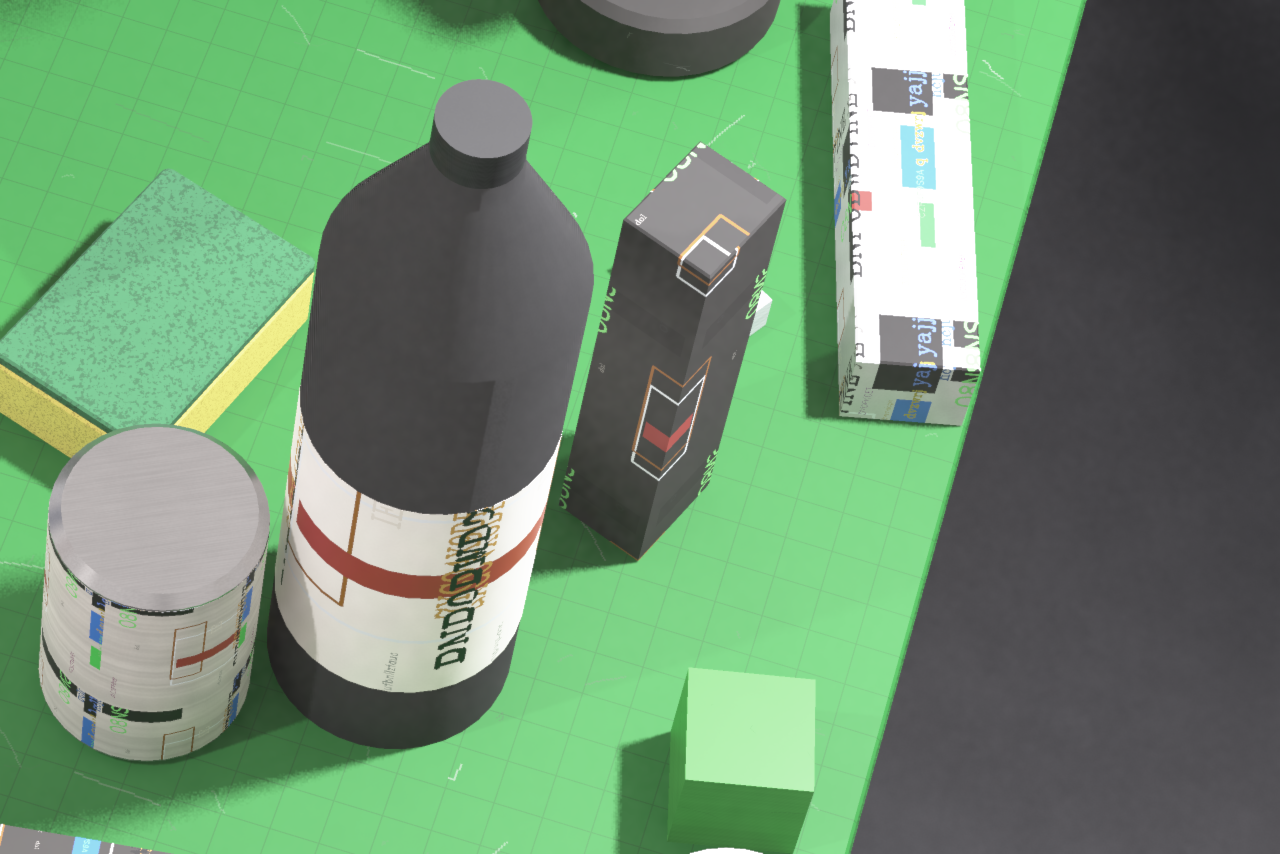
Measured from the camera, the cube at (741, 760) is 1.64m away.
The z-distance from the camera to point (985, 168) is 1.86m.
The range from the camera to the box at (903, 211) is 1.79m.
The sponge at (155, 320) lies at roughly 1.72m from the camera.
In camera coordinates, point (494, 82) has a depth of 1.45m.
